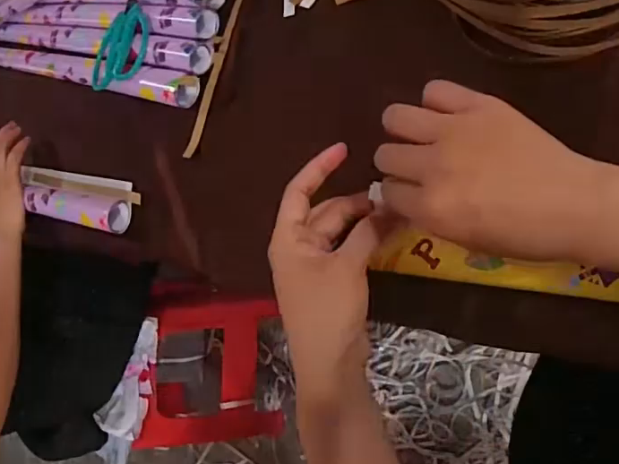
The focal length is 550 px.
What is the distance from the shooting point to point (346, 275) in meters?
0.306

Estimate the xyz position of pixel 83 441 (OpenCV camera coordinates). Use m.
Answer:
(-0.514, 0.424, 1.062)

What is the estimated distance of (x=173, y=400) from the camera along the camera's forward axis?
5.172 ft

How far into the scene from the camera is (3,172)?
1.966 feet

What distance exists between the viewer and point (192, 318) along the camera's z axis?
1.101 m

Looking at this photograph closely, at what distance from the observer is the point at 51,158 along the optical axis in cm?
65.1

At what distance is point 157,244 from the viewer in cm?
50.2

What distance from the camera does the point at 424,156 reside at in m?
0.262

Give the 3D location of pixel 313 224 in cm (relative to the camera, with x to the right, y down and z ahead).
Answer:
(0.2, -0.5, 35.0)

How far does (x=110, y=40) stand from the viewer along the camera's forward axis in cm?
52.5

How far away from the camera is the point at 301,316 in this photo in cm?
31.1
